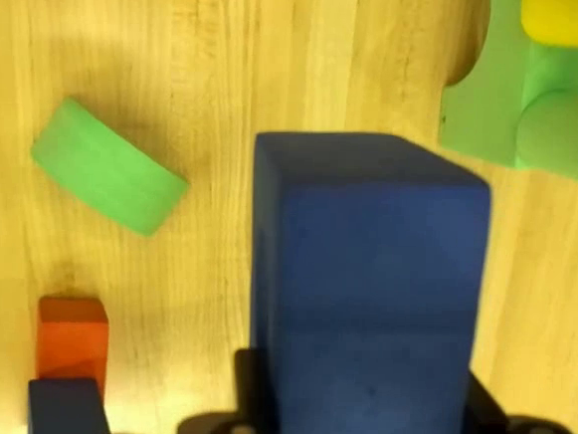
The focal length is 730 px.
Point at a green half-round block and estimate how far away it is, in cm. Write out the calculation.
Pixel: (110, 175)
Edge pixels: (46, 127), (167, 215)
Size in pixels = √((167 - 46)² + (215 - 127)²) = 150 px
Real size ≈ 7.5 cm
Depth = focal length · real size / size in pixels = 730 · 7.5 / 150 = 36.5 cm
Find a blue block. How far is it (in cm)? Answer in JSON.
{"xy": [66, 406], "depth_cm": 37.0}
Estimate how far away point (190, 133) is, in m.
0.41
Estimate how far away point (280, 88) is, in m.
0.41
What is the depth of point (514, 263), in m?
0.50
